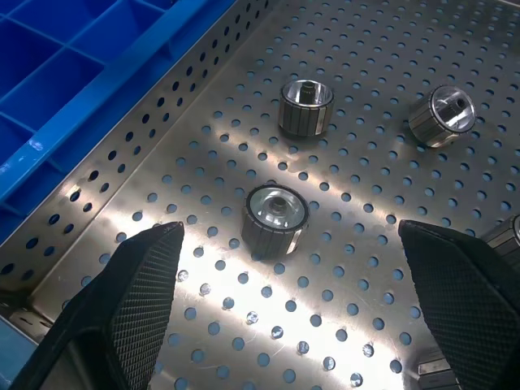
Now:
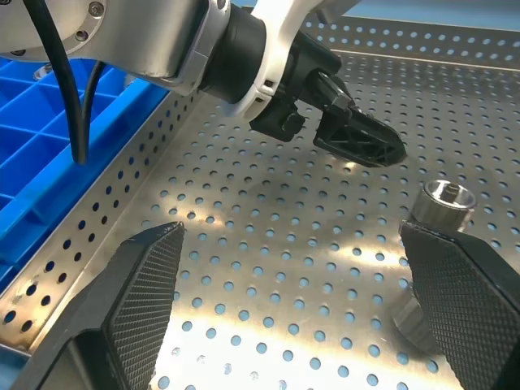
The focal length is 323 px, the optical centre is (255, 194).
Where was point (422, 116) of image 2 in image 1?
out of view
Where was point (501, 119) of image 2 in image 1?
out of view
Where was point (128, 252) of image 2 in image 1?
on the gripper
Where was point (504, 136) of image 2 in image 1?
out of view
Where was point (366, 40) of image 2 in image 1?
out of view
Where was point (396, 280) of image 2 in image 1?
hidden
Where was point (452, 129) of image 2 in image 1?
out of view
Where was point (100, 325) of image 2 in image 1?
on the gripper
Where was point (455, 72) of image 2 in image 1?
out of view
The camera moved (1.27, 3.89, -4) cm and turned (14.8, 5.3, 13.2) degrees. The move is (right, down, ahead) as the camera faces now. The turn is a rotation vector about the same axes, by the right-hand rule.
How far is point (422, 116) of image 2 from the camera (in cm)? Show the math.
Same point in image 1: out of view, so can't triangulate
Depth by eye ≈ 33.5 cm
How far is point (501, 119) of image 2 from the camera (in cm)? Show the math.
Same point in image 1: out of view, so can't triangulate
Depth by eye ≈ 33.4 cm
